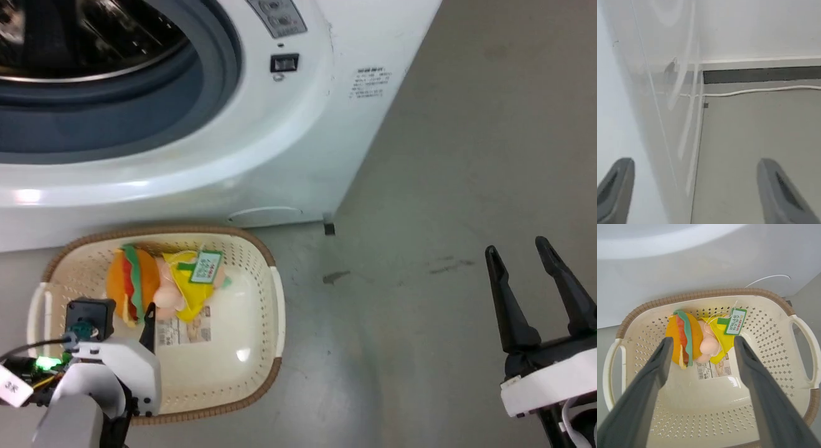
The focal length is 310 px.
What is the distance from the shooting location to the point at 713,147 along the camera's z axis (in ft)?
2.382

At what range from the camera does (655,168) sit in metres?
0.333

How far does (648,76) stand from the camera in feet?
1.015

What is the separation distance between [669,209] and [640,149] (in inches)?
4.87

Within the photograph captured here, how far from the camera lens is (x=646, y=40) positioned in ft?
1.011

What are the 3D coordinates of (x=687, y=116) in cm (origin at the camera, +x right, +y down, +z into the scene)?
(-4.1, 0.9, 56.0)

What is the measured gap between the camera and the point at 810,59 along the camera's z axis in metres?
0.822

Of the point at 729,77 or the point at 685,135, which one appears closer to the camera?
the point at 685,135

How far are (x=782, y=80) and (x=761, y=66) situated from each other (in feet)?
0.234

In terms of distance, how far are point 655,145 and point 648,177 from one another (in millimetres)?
38

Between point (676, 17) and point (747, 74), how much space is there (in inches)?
16.60

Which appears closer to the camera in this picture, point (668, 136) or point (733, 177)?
point (668, 136)

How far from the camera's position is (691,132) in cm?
60.2

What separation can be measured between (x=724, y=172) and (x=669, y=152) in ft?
0.957

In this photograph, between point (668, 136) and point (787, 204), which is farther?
point (668, 136)

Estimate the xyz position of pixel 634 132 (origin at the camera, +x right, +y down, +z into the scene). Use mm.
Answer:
(-72, 19, 290)

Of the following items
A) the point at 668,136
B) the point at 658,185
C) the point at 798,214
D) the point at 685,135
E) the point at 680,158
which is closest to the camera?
the point at 798,214

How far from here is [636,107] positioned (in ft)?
0.902

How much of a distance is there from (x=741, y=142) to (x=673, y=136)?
32.0 cm

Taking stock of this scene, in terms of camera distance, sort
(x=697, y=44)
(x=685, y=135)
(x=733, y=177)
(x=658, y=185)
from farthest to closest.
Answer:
(x=697, y=44) > (x=733, y=177) > (x=685, y=135) > (x=658, y=185)

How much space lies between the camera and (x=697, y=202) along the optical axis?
0.612 meters

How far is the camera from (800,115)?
775 mm

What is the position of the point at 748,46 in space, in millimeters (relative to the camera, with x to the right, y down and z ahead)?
(98, -166, 822)
